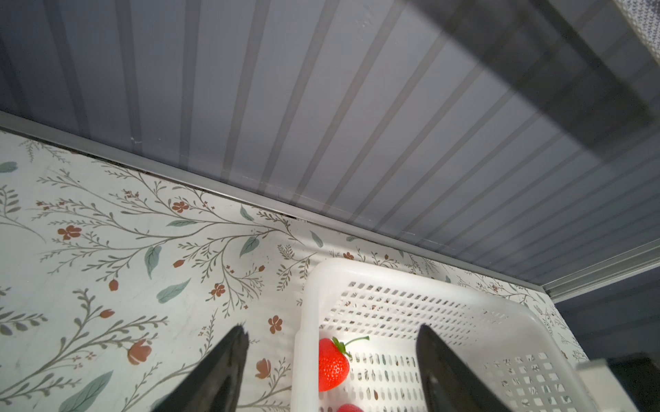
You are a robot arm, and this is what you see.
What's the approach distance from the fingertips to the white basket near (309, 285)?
approximately 76 millimeters
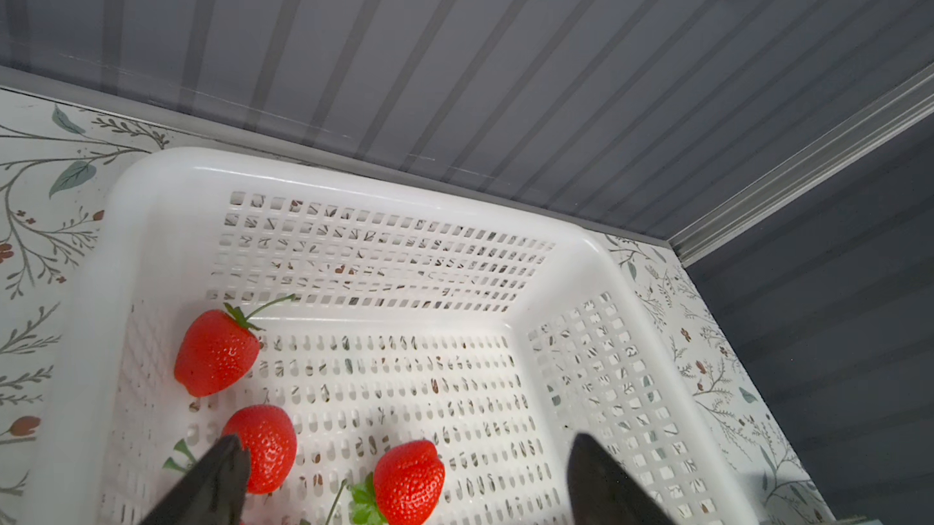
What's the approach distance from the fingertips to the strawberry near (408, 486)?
approximately 86 millimeters
